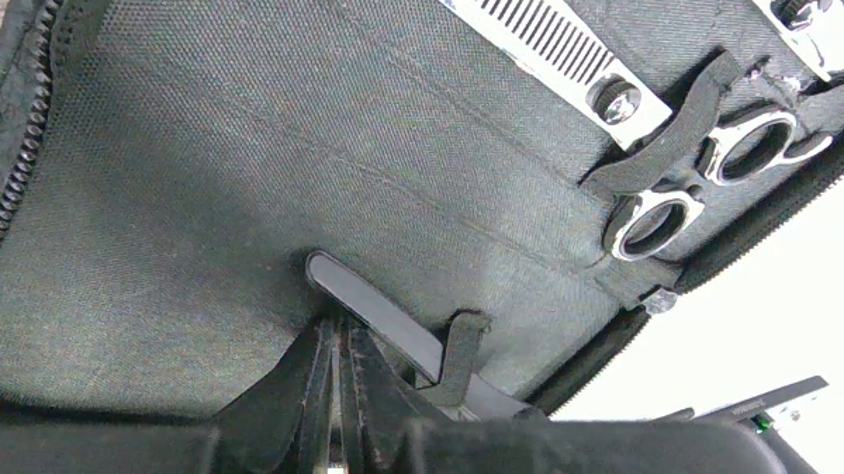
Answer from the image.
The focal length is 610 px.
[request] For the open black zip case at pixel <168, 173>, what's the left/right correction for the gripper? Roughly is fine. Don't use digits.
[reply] Three centimetres to the left.
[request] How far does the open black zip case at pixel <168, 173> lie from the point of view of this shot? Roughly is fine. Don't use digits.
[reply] Ten centimetres.
